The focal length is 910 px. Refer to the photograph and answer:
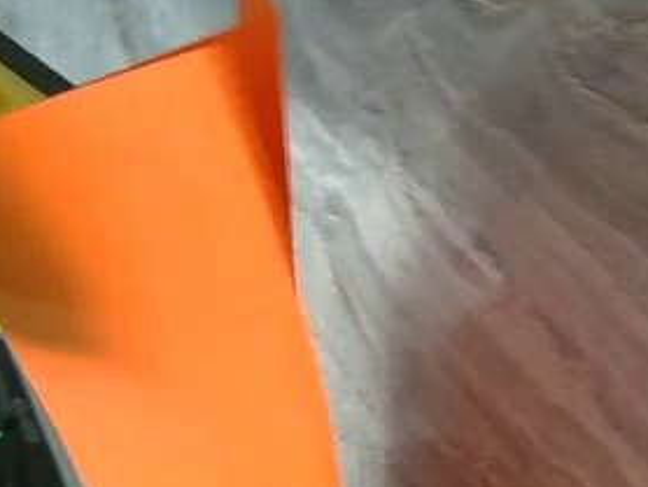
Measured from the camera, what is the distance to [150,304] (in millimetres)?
128

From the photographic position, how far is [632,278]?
135mm

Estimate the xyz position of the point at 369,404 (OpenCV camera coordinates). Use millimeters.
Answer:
(10, 35, 200)

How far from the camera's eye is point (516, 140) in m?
0.155

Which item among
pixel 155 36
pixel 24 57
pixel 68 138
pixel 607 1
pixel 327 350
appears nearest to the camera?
pixel 68 138

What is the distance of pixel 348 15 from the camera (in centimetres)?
20.0

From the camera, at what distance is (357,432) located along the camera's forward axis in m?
0.205

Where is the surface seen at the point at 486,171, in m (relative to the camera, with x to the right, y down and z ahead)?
(0.029, -0.013, 0.163)

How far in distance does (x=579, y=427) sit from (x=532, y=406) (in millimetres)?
11

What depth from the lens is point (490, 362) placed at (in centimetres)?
16.4

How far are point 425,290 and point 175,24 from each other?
15.1cm

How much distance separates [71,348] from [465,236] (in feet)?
0.240

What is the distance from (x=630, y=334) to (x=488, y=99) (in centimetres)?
5.0

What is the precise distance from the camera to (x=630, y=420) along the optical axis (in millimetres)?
136

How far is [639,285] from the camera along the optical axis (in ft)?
0.438

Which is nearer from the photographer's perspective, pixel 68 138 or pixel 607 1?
pixel 68 138

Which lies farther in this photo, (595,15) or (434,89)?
(434,89)

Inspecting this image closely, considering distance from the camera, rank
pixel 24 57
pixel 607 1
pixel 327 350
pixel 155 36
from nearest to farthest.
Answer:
pixel 607 1 < pixel 24 57 < pixel 327 350 < pixel 155 36

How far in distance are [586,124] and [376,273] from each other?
0.066 meters

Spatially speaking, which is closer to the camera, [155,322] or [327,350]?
[155,322]

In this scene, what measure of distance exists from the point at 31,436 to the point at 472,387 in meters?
0.365

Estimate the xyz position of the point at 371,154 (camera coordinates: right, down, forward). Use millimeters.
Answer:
(10, -19, 195)

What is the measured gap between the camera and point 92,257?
4.96 inches
